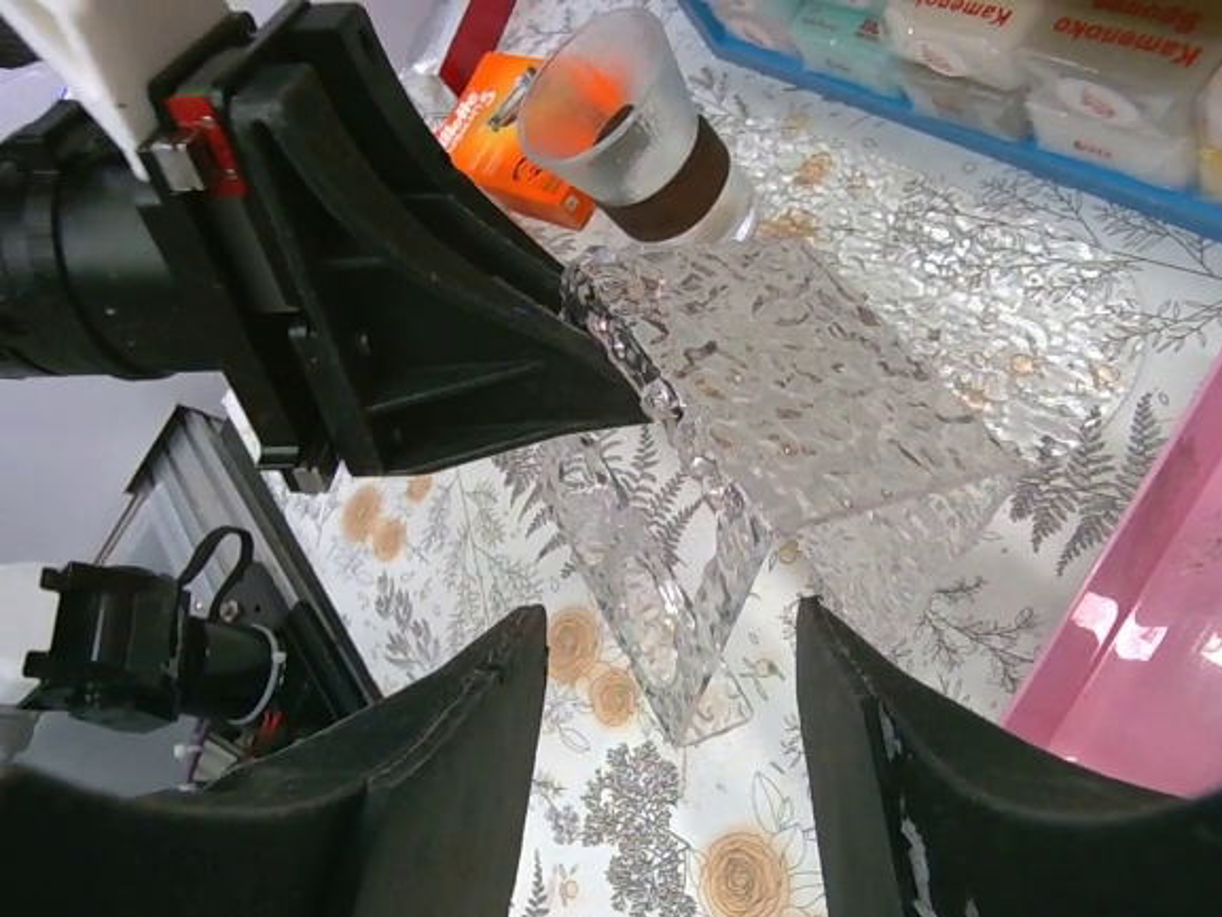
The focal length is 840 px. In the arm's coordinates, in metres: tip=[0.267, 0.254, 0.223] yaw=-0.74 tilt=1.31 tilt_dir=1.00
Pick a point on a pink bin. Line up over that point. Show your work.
Pink bin: at (1197, 668)
Going straight down, the gripper lands at: (971, 746)
Offset right in the picture ≈ 0.079 m
Offset up in the picture ≈ 0.020 m
Picture right, in the arm's axes = (cos(yaw), sin(yaw)) = (cos(-0.74), sin(-0.74)) = (0.738, -0.674)
Picture up, in the arm's axes = (-sin(yaw), cos(yaw)) = (0.674, 0.738)
Move = offset right · picture right + offset up · picture up = 0.079 · (0.738, -0.674) + 0.020 · (0.674, 0.738) = (0.072, -0.038) m
New position = tip + move = (0.267, 0.254) + (0.072, -0.038) = (0.339, 0.216) m
Distance to move = √(0.072² + (-0.038)²) = 0.081 m
Lined up before moving (within 0.02 m)? 0.081 ≥ 0.02, so no
